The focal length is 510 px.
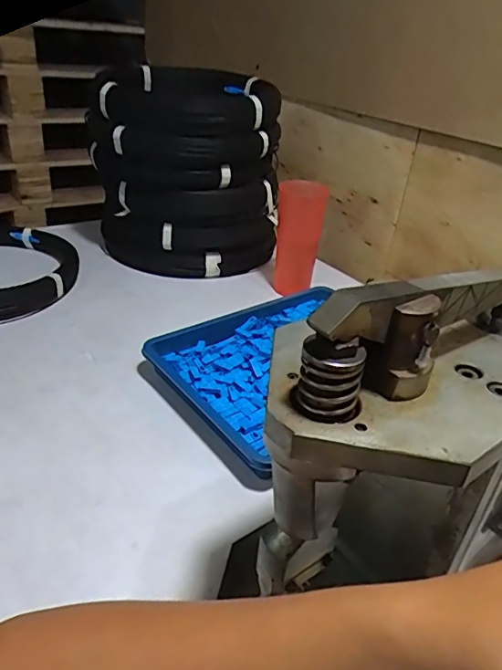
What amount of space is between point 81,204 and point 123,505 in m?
1.23

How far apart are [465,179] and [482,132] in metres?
0.07

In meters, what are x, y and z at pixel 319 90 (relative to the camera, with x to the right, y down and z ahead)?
(0.145, -0.513, 1.075)

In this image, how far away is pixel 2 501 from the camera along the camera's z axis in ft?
1.46

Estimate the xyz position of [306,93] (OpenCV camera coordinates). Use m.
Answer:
(0.116, -0.509, 1.079)

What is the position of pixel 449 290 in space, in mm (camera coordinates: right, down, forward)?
(104, -23, 268)

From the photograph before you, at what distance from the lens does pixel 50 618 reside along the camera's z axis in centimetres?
26.5

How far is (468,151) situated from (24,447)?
72.9 cm

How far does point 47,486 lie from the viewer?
18.24 inches

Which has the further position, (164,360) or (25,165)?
(25,165)

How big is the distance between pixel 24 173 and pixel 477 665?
145.1 centimetres

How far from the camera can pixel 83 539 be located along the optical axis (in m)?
0.42

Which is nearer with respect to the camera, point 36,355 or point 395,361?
point 395,361

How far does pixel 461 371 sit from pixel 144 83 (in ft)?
2.51

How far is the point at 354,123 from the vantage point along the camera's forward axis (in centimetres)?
92.7

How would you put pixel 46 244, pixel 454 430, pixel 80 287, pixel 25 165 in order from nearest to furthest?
pixel 454 430, pixel 80 287, pixel 46 244, pixel 25 165

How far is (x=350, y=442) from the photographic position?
0.23m

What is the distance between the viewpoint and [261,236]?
86.7 cm

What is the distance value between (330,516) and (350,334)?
4.35 inches

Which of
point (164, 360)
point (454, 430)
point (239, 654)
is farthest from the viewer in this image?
point (164, 360)

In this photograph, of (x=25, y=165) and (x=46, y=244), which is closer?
(x=46, y=244)

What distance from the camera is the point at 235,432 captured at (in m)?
0.52

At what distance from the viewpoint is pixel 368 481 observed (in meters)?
0.37
